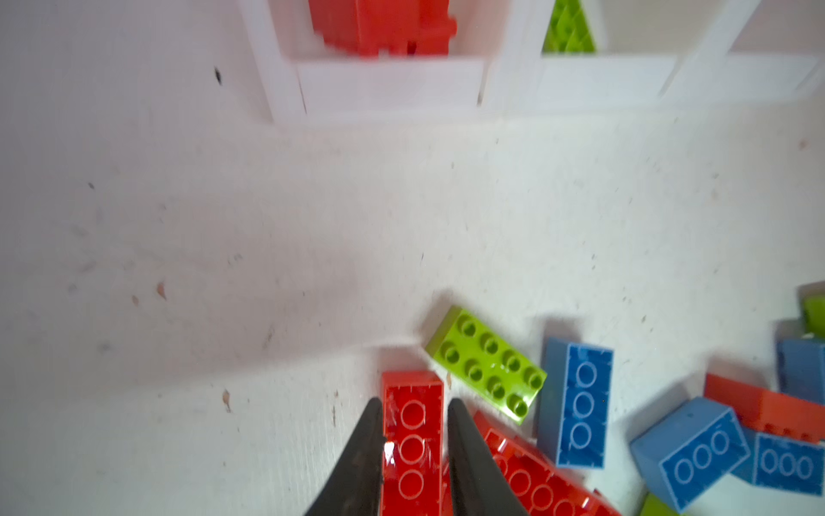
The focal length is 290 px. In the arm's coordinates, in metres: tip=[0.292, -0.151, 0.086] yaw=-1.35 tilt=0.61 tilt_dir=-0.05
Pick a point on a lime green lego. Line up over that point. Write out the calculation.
Lime green lego: at (474, 353)
Spot straight below the gripper: (387, 362)
Error right in the picture ≈ 0.046 m
Error up in the picture ≈ 0.006 m
Picture right, in the arm's axes = (cos(yaw), sin(yaw)) = (cos(-1.35), sin(-1.35)) = (0.219, -0.976)
Picture up, in the arm's axes = (-sin(yaw), cos(yaw)) = (0.976, 0.219)
Move = error right · picture right + error up · picture up = 0.046 · (0.219, -0.976) + 0.006 · (0.976, 0.219) = (0.016, -0.044) m
Target = tip + move = (0.292, -0.151) + (0.016, -0.044) = (0.308, -0.195) m
Length of the move = √(0.016² + (-0.044)²) = 0.047 m
Lined up before the move (within 0.02 m)? 0.047 ≥ 0.02, so no
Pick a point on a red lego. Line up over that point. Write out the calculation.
Red lego: at (414, 391)
Spot straight below the gripper: (387, 362)
Error right in the picture ≈ 0.012 m
Error up in the picture ≈ -0.010 m
Picture right, in the arm's axes = (cos(yaw), sin(yaw)) = (cos(-1.35), sin(-1.35)) = (0.219, -0.976)
Picture up, in the arm's axes = (-sin(yaw), cos(yaw)) = (0.976, 0.219)
Move = error right · picture right + error up · picture up = 0.012 · (0.219, -0.976) + (-0.010) · (0.976, 0.219) = (-0.007, -0.014) m
Target = tip + move = (0.292, -0.151) + (-0.007, -0.014) = (0.285, -0.165) m
Length of the move = √((-0.007)² + (-0.014)²) = 0.016 m
Lined up before the move (within 0.02 m)? 0.016 < 0.02, so yes
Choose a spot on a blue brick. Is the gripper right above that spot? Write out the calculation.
Blue brick: at (692, 448)
Spot straight below the gripper: (387, 362)
Error right in the picture ≈ 0.190 m
Error up in the picture ≈ -0.054 m
Picture right, in the arm's axes = (cos(yaw), sin(yaw)) = (cos(-1.35), sin(-1.35)) = (0.219, -0.976)
Picture up, in the arm's axes = (-sin(yaw), cos(yaw)) = (0.976, 0.219)
Move = error right · picture right + error up · picture up = 0.190 · (0.219, -0.976) + (-0.054) · (0.976, 0.219) = (-0.011, -0.197) m
Target = tip + move = (0.292, -0.151) + (-0.011, -0.197) = (0.281, -0.348) m
Length of the move = √((-0.011)² + (-0.197)²) = 0.197 m
Lined up (within 0.02 m)? 0.197 ≥ 0.02, so no
